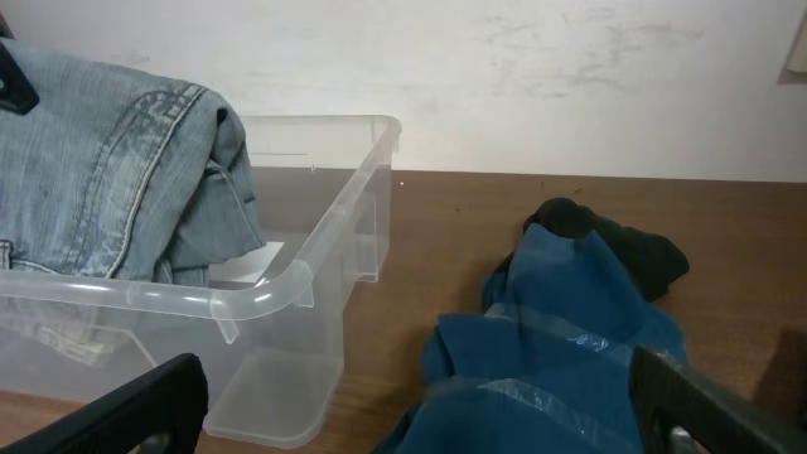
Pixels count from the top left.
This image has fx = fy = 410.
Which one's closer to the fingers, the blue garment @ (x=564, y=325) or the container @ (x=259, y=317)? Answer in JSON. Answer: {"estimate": "container"}
